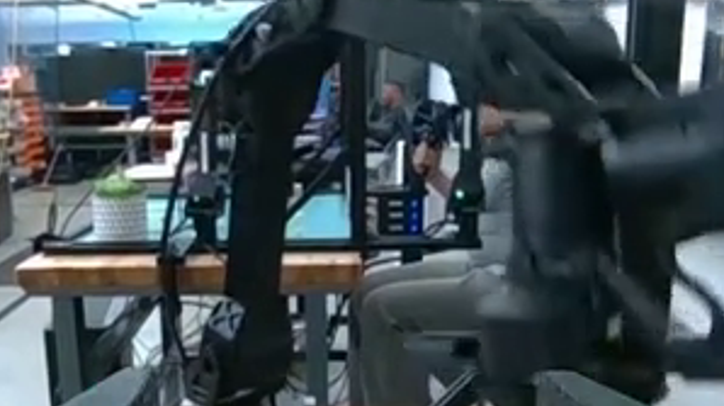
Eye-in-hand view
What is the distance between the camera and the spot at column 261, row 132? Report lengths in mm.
670 mm.
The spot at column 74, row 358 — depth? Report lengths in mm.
1820 mm.
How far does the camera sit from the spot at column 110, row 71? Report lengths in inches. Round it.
211 in.
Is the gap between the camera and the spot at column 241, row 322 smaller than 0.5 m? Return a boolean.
False
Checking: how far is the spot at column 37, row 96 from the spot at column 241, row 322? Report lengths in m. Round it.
5.20 m.
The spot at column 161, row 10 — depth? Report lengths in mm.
5296 mm.
